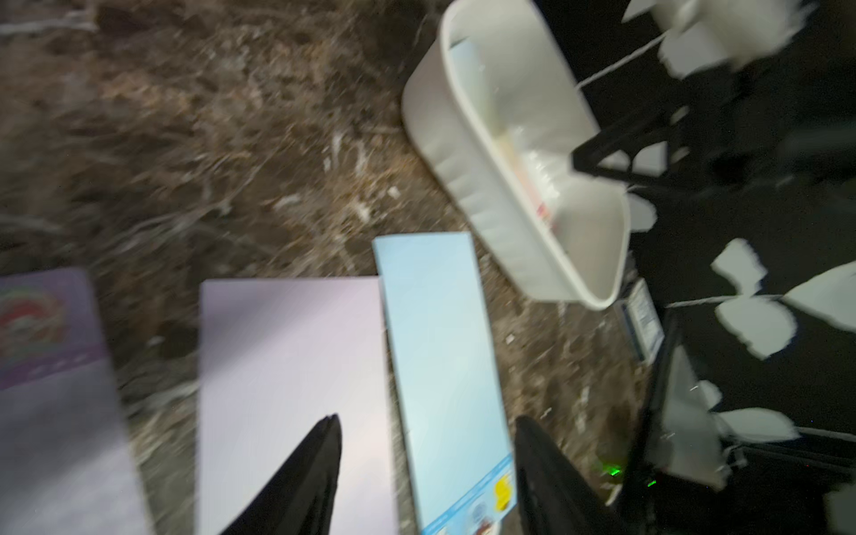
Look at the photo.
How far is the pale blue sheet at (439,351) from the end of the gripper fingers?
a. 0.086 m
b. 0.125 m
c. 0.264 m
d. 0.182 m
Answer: b. 0.125 m
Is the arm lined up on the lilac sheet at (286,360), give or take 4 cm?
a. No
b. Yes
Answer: a. No
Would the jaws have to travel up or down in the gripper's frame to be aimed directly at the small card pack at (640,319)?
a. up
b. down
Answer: b. down
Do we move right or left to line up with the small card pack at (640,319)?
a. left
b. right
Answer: b. right
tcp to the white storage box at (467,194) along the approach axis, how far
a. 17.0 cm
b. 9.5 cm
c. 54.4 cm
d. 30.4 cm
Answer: a. 17.0 cm
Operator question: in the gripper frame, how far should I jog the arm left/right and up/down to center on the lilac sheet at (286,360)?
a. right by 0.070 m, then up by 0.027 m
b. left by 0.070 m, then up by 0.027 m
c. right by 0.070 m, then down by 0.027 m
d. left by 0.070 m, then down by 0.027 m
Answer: d. left by 0.070 m, then down by 0.027 m
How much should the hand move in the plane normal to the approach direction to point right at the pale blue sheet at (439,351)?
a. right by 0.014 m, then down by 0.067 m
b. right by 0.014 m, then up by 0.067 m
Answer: a. right by 0.014 m, then down by 0.067 m
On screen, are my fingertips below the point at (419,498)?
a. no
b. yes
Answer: a. no
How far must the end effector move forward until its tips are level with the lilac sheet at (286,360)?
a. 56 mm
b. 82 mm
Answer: a. 56 mm
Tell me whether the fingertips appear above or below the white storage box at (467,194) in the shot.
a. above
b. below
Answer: b. below
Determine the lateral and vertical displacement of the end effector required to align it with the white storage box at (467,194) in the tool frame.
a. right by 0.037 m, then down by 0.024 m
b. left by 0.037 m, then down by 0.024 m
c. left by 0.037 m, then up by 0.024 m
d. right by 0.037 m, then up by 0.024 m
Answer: d. right by 0.037 m, then up by 0.024 m
